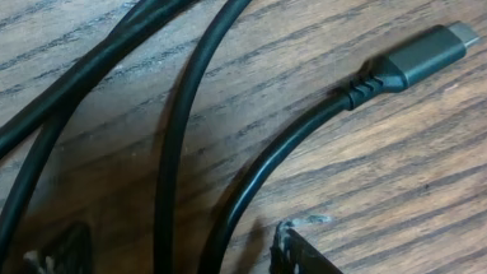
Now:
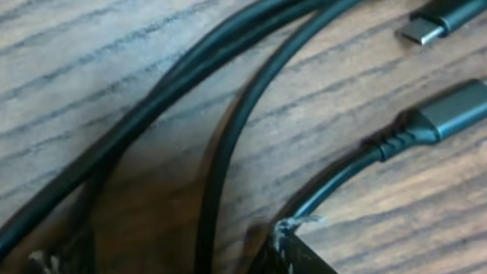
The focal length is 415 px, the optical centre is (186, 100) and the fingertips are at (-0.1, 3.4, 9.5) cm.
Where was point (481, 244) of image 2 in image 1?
[443, 189]
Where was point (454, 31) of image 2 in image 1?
out of view
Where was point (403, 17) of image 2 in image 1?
out of view
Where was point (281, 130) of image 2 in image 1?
[244, 79]
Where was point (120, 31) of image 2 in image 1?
out of view
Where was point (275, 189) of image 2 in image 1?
[238, 139]
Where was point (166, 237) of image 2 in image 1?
[125, 190]
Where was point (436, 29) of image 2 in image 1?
out of view
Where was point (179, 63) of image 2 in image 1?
[135, 10]
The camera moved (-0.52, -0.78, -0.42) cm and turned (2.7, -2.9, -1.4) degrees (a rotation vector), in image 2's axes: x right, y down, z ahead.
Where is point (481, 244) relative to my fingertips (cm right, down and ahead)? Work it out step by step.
In image 1: (443, 189)
Lens distortion: small
With the camera's turn undone = (443, 189) rotated by (-2.7, 2.9, 1.4) degrees = (474, 220)
Parallax in y = 220 - 244 = -24 px
Pixels from centre = 220 - 100 = 120 px
Depth = (focal length × move down - pixels from centre × move ahead) / parallax = (415 × (-0.78) - 120 × (-0.42)) / (-24) = (-323.7 - (-50.4)) / (-24) = -273.3 / (-24) = 11.4 cm
Right of the camera = (x - centre x) × depth / focal length = (481 - 186) × 11.4 / 415 = 8.1 cm
Down from the camera = (y - centre y) × depth / focal length = (244 - 100) × 11.4 / 415 = 4.0 cm
From the fingertips = (right, down, depth) - fingertips = (8.1, 4.0, 11.4) - (-0.1, 3.4, 9.5) = (8.2, 0.6, 1.9) cm
Between the fingers? no
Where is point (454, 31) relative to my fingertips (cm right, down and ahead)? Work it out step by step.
In image 1: out of view, so can't triangulate
Depth by eye ≈ 11.0 cm
Right of the camera = (x - centre x) × depth / focal length = (454 - 186) × 11.0 / 415 = 7.1 cm
Down from the camera = (y - centre y) × depth / focal length = (31 - 100) × 11.0 / 415 = -1.8 cm
From the fingertips = (right, down, depth) - fingertips = (7.1, -1.8, 11.0) - (-0.1, 3.4, 9.5) = (7.2, -5.2, 1.5) cm
Between the fingers? no
